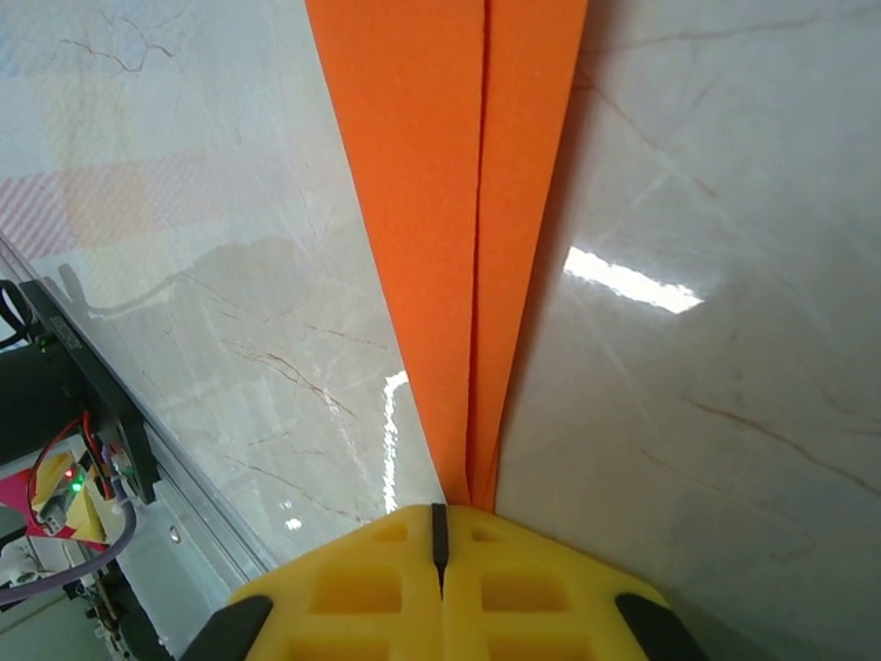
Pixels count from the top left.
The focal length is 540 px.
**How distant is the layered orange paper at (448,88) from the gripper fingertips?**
70 millimeters

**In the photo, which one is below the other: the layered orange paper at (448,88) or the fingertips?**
the fingertips

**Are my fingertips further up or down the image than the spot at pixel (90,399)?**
down

